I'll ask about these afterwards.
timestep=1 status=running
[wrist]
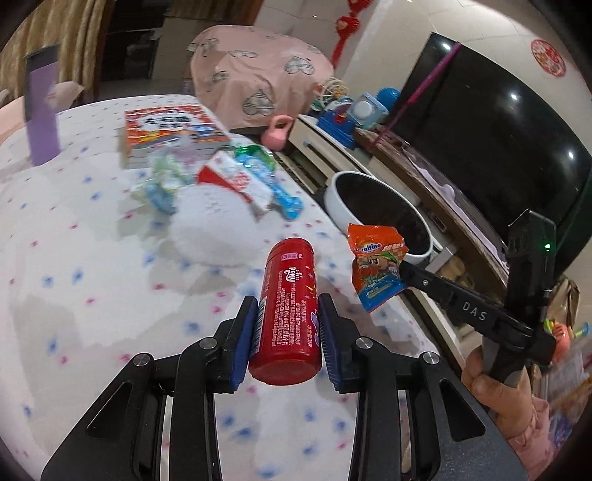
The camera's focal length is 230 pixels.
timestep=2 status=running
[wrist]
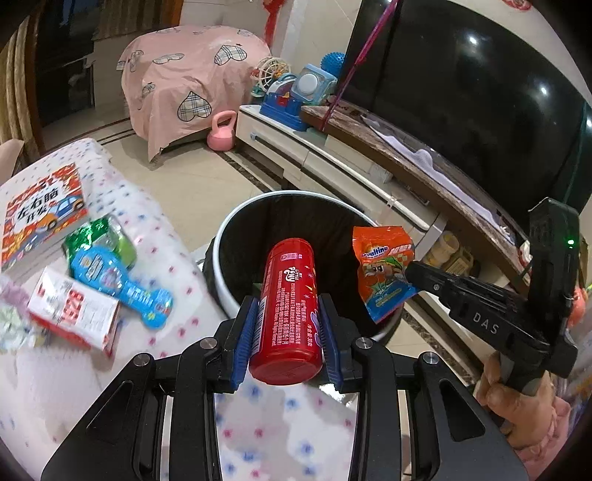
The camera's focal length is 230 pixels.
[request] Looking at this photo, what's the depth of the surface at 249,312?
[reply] 3.9 inches
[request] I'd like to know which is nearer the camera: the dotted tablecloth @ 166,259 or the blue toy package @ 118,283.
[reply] the blue toy package
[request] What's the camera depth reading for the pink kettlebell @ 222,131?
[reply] 48.6 inches
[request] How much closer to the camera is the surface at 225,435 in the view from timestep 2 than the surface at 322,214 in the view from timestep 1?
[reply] 7.2 inches
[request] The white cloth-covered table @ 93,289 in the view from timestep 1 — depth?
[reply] 5.6 inches
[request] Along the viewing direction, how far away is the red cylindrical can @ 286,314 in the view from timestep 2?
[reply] 3.6 inches
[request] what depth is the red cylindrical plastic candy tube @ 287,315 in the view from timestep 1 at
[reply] 3.6 inches
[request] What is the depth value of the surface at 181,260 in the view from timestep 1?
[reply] 7.7 inches
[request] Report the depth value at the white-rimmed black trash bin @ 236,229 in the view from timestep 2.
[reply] 9.7 inches
